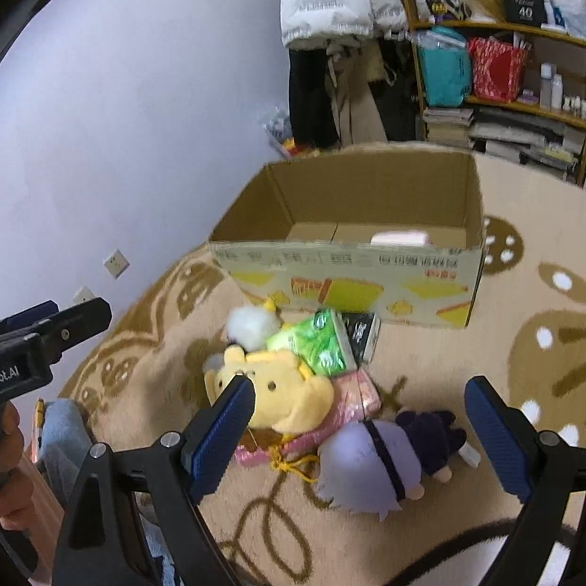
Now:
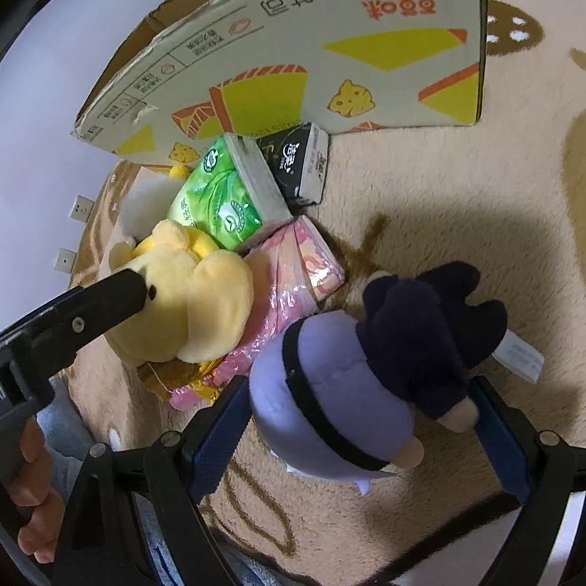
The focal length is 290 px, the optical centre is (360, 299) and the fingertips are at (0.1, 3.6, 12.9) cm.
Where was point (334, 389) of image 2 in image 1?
[396, 450]
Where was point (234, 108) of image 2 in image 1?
[333, 292]
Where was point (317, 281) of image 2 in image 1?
[366, 405]
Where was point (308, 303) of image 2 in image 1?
[361, 416]
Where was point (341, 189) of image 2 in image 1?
[383, 356]
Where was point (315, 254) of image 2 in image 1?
[367, 390]
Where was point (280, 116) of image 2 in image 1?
[357, 304]
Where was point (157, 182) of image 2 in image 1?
[263, 312]
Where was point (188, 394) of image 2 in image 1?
[258, 456]
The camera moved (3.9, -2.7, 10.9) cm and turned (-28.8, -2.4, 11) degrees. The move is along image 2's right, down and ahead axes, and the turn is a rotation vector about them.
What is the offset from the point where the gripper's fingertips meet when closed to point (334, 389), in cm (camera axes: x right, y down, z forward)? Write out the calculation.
Same point in image 1: (396, 450)
Lens distortion: too large to triangulate
Depth ≈ 8.3 cm
Right of the camera = (x - centre x) * depth / focal length = (334 - 360) * 8.3 / 290 = -0.7 cm
Down from the camera = (y - centre y) * depth / focal length = (389 - 299) * 8.3 / 290 = 2.6 cm
Offset = (right, down, depth) - fingertips = (-0.7, 2.6, 8.3) - (0.1, 3.6, 12.9) = (-0.8, -1.0, -4.6) cm
If I closed now, would that point be between the fingertips? no
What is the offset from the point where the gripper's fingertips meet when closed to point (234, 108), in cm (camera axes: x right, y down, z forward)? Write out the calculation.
Same point in image 1: (333, 292)
Lens distortion: too large to triangulate
Depth ≈ 11.7 cm
Right of the camera ≈ -6.6 cm
Down from the camera ≈ -10.1 cm
Offset = (right, down, depth) - fingertips = (-6.6, -10.1, 11.7) - (0.1, 3.6, 12.9) = (-6.7, -13.7, -1.2) cm
If I closed now, would that point be between the fingertips? no
